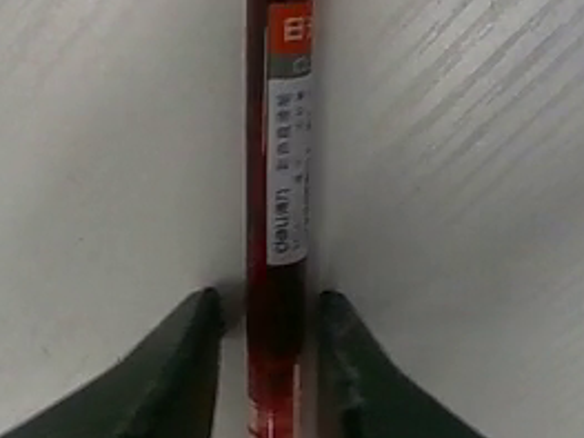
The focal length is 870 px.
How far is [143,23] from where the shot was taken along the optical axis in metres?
0.130

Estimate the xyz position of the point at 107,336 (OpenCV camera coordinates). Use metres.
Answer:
(-0.032, 0.021, 0.152)

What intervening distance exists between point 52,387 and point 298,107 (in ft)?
0.232

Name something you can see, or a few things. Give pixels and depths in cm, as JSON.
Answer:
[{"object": "red pen", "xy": [283, 116], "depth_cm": 12.6}]

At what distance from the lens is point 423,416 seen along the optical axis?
93 millimetres

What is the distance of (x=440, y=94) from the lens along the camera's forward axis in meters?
0.134

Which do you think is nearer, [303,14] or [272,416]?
[303,14]

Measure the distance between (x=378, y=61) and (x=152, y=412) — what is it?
0.064 meters

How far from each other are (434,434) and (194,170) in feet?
0.218

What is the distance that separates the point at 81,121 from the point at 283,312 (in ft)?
0.144

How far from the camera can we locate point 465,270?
14.7 centimetres

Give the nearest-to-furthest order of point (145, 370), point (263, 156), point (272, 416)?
point (145, 370)
point (263, 156)
point (272, 416)

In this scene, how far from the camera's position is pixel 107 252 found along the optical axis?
146mm

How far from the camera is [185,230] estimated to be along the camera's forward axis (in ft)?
0.471

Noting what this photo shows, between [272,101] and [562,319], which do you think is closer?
[272,101]

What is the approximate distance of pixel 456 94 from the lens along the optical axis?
0.440ft

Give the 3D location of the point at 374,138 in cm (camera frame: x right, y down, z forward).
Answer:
(1.3, -1.3, 13.7)

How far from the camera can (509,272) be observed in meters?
0.147
